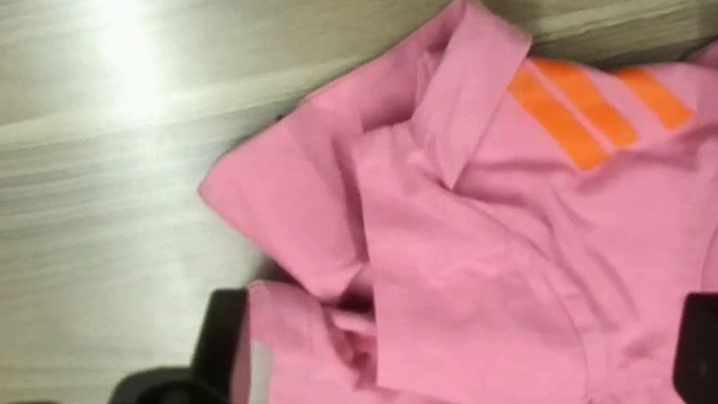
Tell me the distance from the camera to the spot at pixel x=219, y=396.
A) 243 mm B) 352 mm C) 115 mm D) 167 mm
C
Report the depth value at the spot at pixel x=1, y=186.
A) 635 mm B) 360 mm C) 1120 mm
B
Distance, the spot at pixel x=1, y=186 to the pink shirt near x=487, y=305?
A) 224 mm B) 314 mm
A
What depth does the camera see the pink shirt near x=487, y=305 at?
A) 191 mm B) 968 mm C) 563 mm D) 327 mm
D
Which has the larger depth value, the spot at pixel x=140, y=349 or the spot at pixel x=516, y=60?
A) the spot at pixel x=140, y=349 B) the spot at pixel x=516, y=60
A
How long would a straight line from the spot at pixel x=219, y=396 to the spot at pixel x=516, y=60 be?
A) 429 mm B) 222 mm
B
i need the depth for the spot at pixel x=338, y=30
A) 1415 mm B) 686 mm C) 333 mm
C
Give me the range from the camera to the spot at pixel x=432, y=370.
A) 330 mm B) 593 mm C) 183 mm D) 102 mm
A
